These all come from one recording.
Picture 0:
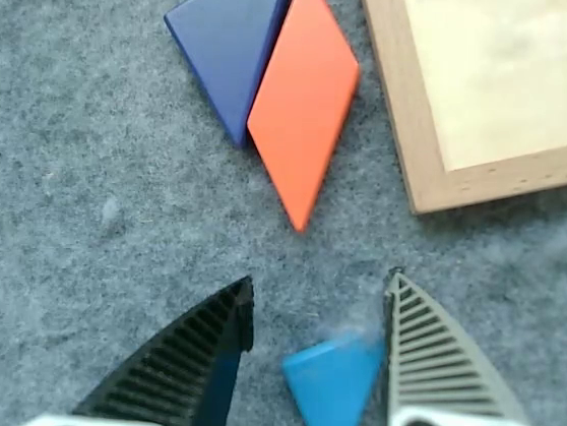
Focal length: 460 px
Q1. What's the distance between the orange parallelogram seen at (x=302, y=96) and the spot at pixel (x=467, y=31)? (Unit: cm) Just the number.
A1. 4.9

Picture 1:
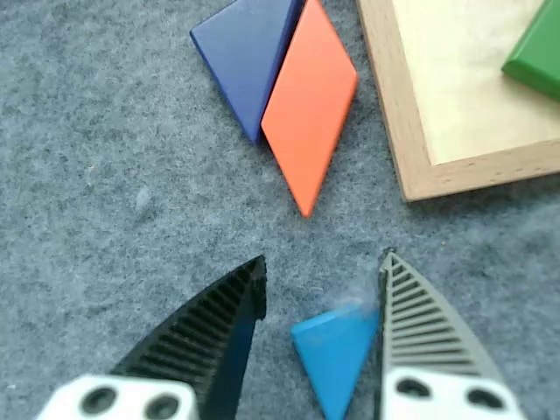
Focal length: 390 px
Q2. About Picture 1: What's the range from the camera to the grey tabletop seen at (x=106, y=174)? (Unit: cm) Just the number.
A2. 14.4

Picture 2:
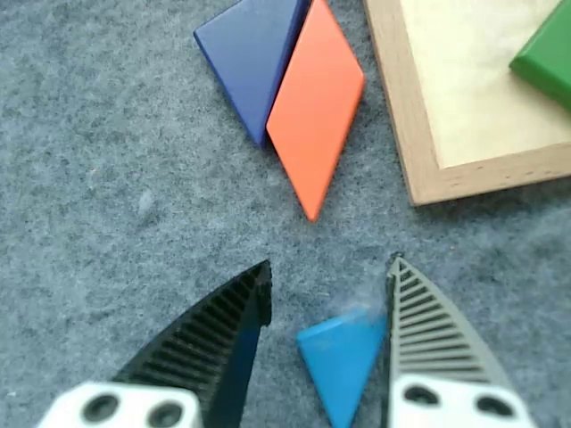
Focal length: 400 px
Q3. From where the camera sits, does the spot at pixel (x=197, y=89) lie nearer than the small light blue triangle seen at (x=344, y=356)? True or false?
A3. False.

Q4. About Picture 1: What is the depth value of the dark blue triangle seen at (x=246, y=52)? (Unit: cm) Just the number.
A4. 12.9

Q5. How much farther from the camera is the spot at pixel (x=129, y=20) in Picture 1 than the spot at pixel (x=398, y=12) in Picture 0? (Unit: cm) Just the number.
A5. 2.2

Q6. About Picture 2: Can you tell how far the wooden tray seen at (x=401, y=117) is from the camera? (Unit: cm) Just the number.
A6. 12.1

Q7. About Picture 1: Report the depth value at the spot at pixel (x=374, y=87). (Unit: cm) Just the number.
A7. 13.1

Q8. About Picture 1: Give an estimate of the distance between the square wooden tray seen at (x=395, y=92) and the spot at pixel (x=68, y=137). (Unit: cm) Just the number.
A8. 11.8

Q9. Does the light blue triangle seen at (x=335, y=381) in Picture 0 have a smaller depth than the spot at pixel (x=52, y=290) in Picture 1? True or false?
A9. True.

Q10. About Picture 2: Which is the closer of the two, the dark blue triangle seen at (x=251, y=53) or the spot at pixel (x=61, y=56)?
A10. dark blue triangle seen at (x=251, y=53)

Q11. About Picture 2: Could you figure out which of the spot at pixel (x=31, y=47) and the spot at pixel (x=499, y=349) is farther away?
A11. spot at pixel (x=31, y=47)

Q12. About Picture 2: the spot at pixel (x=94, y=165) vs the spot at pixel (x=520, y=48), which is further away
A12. spot at pixel (x=94, y=165)

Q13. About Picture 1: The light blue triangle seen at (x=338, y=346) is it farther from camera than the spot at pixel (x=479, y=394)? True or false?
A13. True.

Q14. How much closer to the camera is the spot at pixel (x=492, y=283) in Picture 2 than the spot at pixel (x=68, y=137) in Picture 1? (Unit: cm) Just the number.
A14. 2.7

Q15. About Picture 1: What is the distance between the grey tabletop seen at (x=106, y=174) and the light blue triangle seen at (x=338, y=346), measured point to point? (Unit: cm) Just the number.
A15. 10.0

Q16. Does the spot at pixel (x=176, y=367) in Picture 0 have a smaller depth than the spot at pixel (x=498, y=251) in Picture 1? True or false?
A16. True.

